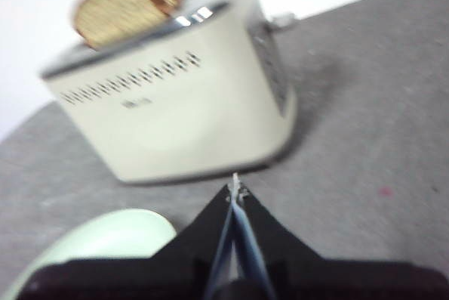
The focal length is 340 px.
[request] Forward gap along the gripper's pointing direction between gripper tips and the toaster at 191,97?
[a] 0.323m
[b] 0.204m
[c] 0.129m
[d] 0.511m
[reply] [b]
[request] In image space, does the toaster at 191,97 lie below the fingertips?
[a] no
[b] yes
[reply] [a]
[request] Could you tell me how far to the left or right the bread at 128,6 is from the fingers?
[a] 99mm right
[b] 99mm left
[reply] [b]
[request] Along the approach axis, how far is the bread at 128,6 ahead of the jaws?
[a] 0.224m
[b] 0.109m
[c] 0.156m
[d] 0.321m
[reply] [a]
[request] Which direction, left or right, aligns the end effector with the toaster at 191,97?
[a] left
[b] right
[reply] [a]
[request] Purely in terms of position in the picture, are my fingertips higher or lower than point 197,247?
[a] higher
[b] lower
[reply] [a]
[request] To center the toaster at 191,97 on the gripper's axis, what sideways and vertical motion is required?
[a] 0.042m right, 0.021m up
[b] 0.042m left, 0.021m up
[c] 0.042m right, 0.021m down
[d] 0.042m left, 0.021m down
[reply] [d]
